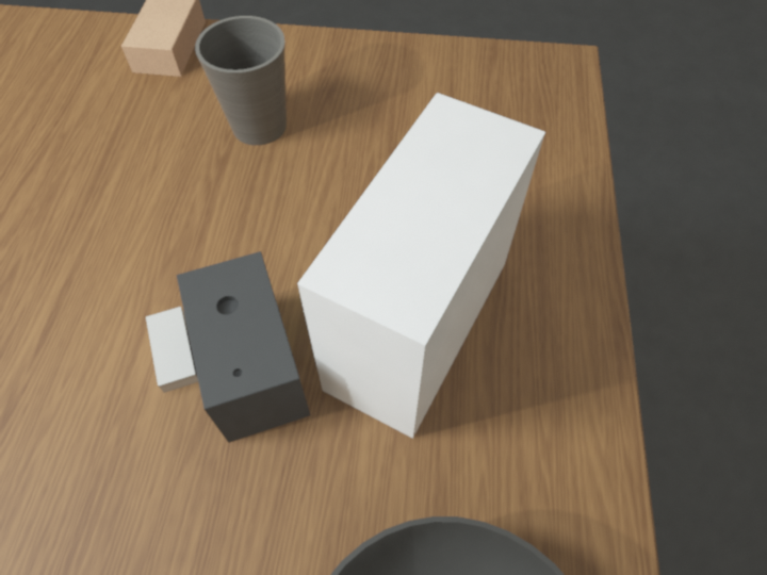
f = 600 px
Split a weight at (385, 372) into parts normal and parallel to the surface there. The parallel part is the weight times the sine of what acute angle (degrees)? 90
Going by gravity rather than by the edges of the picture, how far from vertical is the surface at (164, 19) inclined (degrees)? 90
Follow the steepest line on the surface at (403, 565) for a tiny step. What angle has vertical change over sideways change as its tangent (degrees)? 42
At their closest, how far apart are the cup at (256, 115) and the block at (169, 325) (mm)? 180
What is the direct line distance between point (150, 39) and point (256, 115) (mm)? 164
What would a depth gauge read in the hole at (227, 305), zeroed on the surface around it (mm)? 6
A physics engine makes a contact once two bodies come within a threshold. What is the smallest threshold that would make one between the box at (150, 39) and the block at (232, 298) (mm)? 286
